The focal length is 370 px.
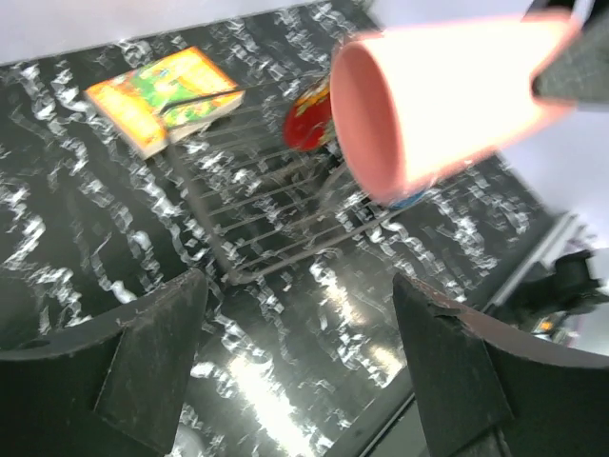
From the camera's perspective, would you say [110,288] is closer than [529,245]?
Yes

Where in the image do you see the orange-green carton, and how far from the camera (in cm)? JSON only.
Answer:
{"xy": [163, 95], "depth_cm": 57.9}

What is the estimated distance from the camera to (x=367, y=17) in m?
0.916

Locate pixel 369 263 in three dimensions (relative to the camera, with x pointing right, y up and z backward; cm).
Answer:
(10.4, -5.1, -60.7)

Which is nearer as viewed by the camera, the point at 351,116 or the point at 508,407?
the point at 508,407

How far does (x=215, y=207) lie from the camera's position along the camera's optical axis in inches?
21.87

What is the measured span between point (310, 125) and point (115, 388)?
1.858ft

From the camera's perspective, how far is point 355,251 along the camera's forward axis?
60.7 cm

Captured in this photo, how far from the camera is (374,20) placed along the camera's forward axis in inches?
36.30

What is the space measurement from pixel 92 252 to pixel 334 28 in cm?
71.3

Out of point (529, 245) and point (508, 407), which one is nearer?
point (508, 407)

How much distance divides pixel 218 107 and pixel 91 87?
0.193 meters

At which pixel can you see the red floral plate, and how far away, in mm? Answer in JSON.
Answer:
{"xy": [306, 118], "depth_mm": 585}

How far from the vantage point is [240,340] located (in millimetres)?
486

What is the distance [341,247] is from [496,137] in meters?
0.412

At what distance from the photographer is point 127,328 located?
0.281ft

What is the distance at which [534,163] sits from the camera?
33.77 inches

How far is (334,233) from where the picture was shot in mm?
608

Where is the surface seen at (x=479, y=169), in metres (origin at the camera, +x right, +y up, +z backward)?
(0.380, 0.136, -0.809)
